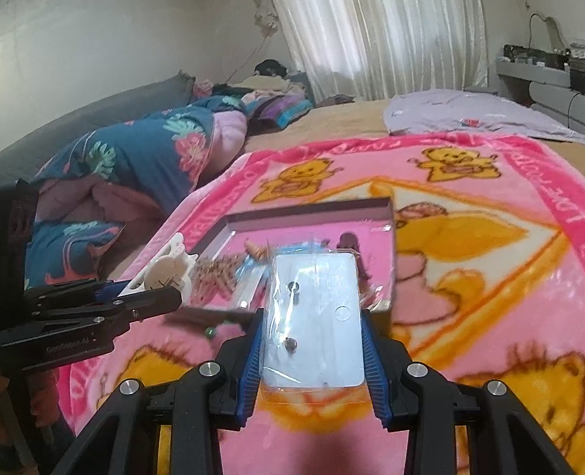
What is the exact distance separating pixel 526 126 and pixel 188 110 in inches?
44.34

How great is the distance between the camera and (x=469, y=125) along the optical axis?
2.260 ft

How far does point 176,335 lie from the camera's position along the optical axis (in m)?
0.317

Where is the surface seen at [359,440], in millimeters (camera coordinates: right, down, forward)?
(48, 154, 162)

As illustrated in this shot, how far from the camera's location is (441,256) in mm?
307

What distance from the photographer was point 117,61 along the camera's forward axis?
4.601 feet

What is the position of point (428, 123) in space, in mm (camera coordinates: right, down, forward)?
(425, -369, 744)

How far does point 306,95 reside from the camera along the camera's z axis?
2.380 metres

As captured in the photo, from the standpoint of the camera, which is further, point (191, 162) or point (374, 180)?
point (191, 162)

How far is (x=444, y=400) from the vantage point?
57 mm

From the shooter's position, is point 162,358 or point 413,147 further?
point 413,147

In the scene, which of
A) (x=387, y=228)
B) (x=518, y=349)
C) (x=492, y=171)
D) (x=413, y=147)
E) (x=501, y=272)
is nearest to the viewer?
(x=518, y=349)

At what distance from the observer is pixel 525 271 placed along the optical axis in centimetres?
23.5

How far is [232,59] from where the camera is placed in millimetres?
2468

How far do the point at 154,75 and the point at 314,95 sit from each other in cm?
157.9

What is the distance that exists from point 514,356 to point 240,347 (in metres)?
0.235

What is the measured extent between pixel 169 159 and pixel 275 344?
0.661 meters

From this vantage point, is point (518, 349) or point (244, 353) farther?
point (518, 349)

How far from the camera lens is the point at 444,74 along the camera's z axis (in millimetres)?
2065

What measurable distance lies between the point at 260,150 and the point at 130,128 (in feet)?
1.932

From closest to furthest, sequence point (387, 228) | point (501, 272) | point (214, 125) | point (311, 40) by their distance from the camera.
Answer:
point (501, 272) < point (387, 228) < point (214, 125) < point (311, 40)

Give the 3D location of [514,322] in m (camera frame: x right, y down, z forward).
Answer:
(0.216, 0.081, 0.195)

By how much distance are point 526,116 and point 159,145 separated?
1.272 metres
